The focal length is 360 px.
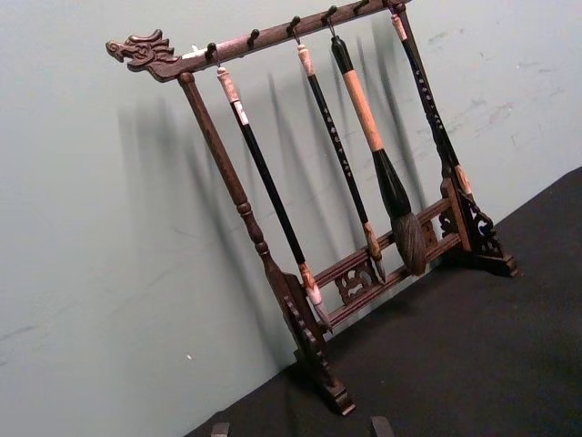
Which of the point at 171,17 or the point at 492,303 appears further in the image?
the point at 171,17

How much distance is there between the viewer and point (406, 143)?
0.42m

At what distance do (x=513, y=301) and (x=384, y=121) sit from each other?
0.745 ft

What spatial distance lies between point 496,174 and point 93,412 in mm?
544

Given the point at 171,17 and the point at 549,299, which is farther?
the point at 171,17

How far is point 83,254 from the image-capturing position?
33.4 centimetres

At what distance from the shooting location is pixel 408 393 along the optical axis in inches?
9.45

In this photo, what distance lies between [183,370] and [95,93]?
288 mm

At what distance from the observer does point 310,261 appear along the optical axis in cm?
40.7

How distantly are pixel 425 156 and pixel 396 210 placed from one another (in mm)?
142

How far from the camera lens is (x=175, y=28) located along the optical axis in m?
0.33

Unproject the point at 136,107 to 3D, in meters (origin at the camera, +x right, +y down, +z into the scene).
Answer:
(-0.144, -0.097, 0.329)

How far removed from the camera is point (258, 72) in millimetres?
355

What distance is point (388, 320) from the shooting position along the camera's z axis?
309 millimetres

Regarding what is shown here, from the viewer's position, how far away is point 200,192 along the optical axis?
360mm

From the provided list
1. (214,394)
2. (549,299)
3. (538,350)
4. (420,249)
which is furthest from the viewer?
(214,394)

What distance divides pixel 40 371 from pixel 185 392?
14.0 centimetres

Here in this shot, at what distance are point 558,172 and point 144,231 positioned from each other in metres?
0.55

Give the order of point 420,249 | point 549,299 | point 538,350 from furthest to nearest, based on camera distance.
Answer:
point 420,249, point 549,299, point 538,350

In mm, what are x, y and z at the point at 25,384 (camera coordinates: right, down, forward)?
(-254, 163, 337)

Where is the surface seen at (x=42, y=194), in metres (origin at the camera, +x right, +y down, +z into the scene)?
(-0.223, -0.017, 0.316)

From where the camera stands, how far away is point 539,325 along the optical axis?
0.24 metres

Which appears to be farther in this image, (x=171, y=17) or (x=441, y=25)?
(x=441, y=25)
